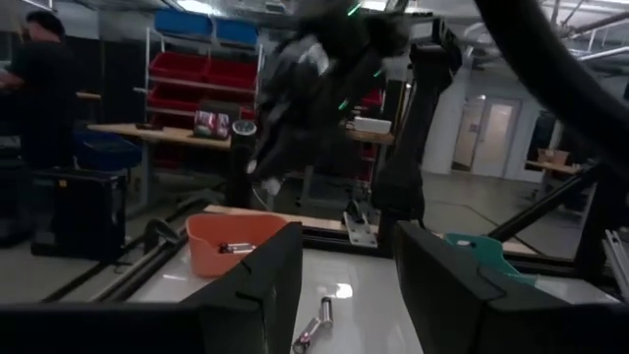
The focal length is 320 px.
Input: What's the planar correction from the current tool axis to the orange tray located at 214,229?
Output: left 17.6 cm / down 19.5 cm
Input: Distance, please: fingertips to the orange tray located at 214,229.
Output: 44.4 cm
